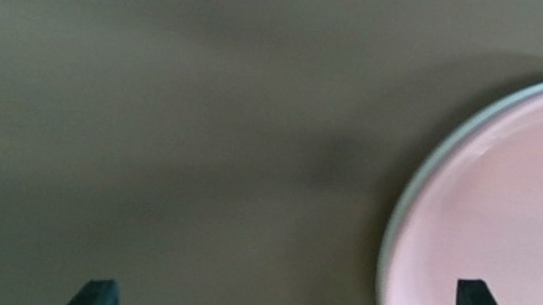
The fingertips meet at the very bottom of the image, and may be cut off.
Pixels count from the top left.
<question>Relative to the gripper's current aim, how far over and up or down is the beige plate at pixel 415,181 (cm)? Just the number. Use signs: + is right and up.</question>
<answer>+5.3, +0.3</answer>
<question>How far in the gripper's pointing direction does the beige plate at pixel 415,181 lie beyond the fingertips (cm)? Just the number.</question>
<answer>10.8</answer>
